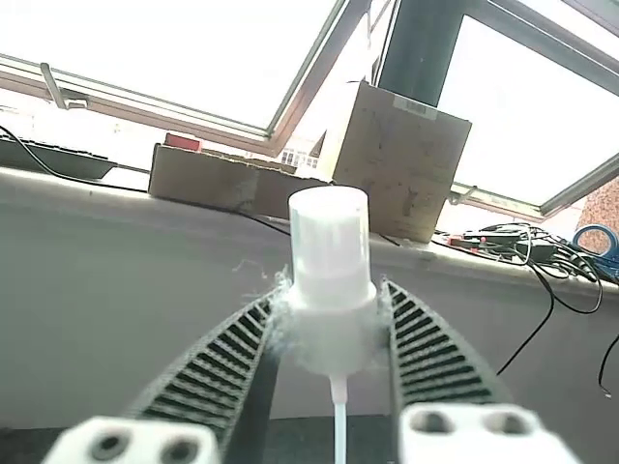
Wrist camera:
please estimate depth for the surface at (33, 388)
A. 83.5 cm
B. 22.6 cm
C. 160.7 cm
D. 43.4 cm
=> D. 43.4 cm
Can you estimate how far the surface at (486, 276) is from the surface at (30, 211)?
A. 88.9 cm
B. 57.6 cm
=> B. 57.6 cm
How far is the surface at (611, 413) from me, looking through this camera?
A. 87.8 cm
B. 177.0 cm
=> A. 87.8 cm
